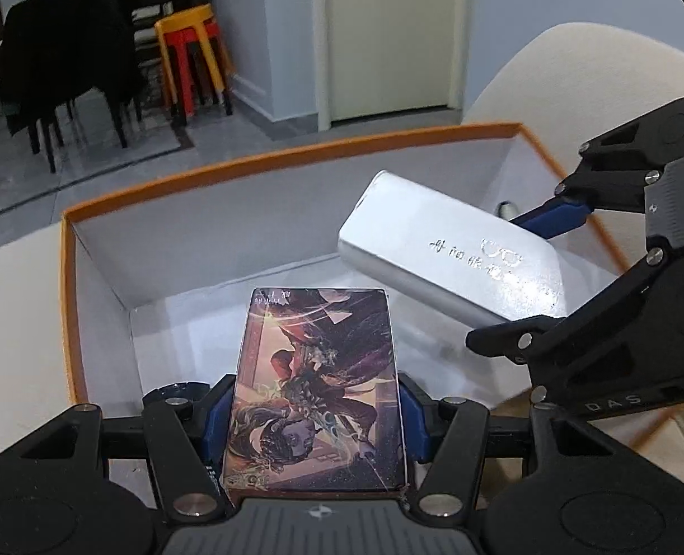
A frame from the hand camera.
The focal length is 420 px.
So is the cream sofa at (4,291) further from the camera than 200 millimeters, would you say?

yes

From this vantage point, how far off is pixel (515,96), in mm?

Maybe 436 millimeters.

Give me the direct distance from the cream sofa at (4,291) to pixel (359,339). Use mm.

They're about 327 millimeters apart.

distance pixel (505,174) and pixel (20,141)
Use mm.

They're about 2932 millimeters apart.

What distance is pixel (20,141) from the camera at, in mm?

Pixel (20,141) sits about 2054 millimeters away.

